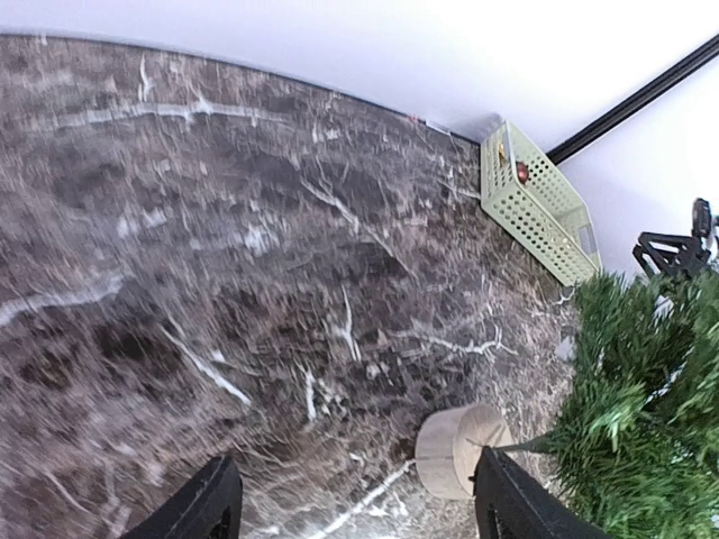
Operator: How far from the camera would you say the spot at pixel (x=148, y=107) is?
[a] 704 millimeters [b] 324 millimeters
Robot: [b] 324 millimeters
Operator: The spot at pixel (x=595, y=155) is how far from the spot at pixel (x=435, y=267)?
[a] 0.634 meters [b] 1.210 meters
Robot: [a] 0.634 meters
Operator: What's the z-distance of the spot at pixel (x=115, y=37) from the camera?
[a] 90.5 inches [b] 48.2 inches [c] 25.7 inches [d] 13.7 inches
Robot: [d] 13.7 inches
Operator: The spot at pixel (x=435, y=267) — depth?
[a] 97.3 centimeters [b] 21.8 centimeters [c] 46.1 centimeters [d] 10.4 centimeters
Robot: [c] 46.1 centimeters
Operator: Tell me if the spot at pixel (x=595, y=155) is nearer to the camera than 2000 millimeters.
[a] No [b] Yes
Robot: [b] Yes
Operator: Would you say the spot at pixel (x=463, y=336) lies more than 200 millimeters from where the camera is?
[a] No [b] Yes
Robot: [b] Yes
